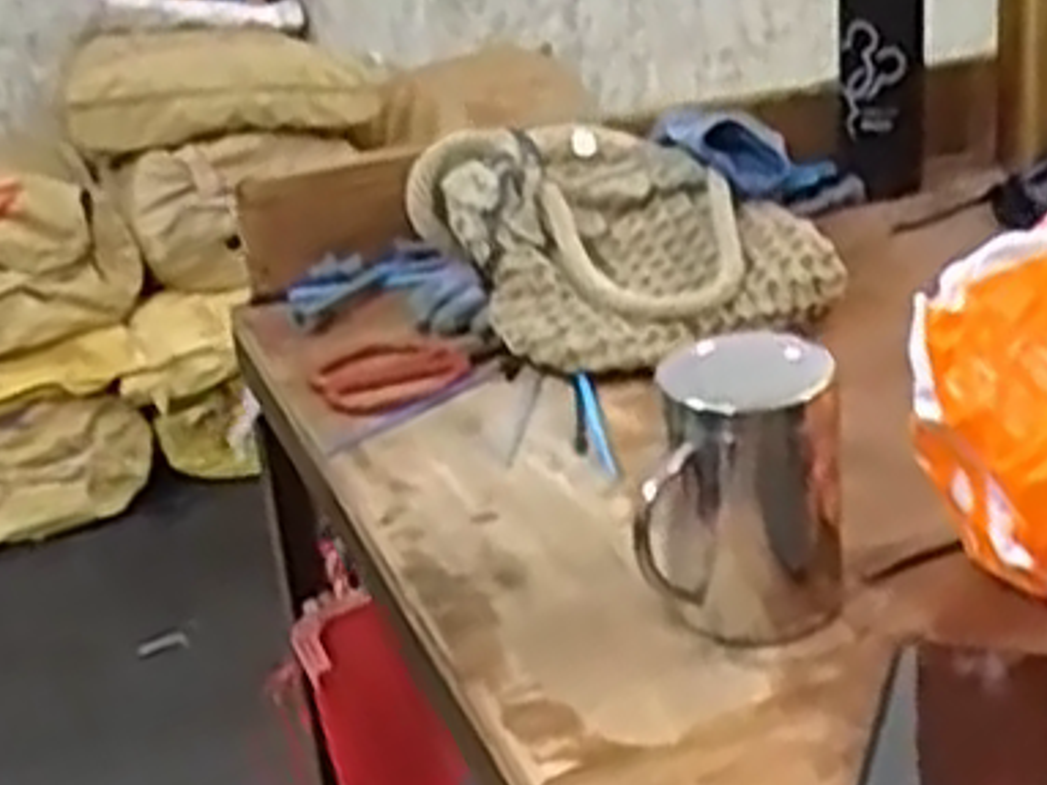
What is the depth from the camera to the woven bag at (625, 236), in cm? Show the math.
Opposite edges: (424, 242), (831, 242)
True size across the view ≈ 26.2 cm
Apparent size = 831 - 424 = 407 px
Focal length ≈ 1660 px
Distance from the camera = focal length × true size / apparent size = 1660 × 26.2 / 407 = 106.9 cm
